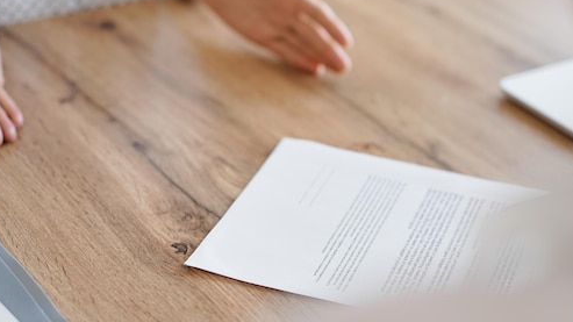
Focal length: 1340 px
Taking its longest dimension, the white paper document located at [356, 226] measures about 27.7 cm.
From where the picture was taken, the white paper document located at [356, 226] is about 111.2 cm away.
